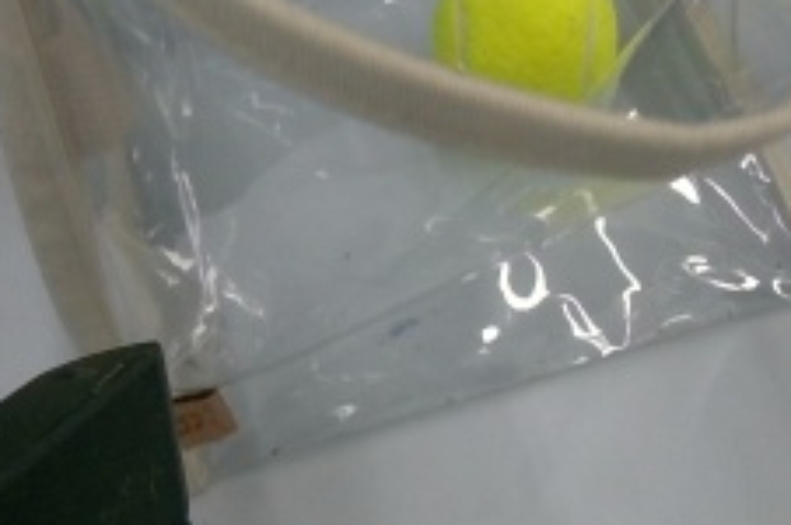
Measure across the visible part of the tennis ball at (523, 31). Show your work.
True span ~ 6.4 cm
Endpoints: (435, 31), (617, 31)
Apparent span = 617 - 435 = 182 px
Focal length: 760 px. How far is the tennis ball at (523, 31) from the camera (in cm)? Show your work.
Depth = focal length * true span / apparent span = 760 * 6.4 / 182 = 26.7 cm
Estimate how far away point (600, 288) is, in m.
0.285
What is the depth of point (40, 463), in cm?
6.5
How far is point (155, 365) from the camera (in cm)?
8.3
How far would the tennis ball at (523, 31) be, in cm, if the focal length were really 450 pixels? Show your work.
Depth = focal length * true span / apparent span = 450 * 6.4 / 182 = 15.8 cm
